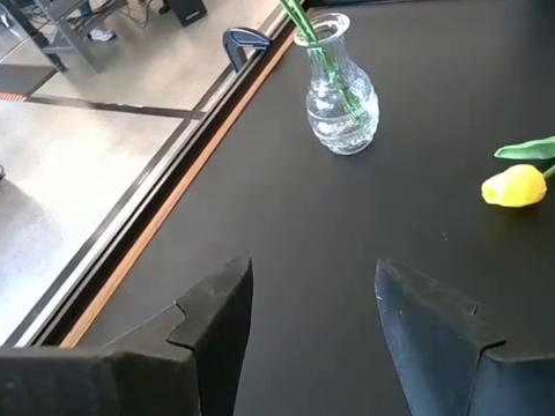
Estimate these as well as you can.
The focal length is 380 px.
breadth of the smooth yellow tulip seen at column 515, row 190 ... 0.03m
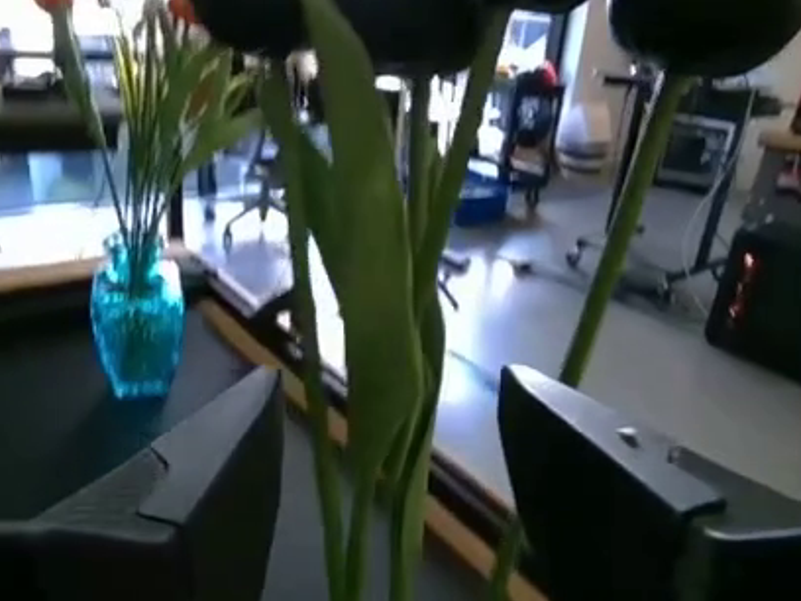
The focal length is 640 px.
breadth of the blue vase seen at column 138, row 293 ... 0.07m
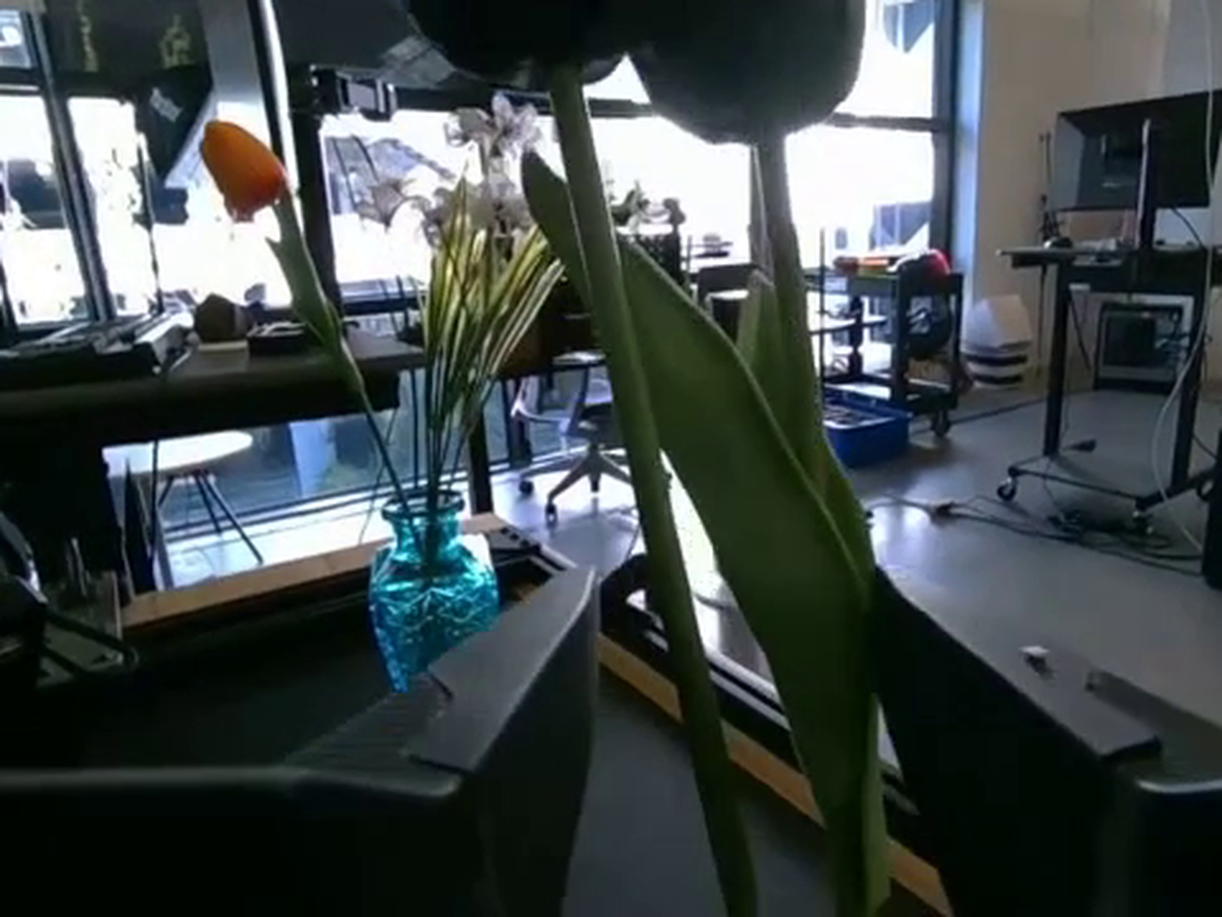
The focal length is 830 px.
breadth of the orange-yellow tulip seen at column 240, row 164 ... 0.03m
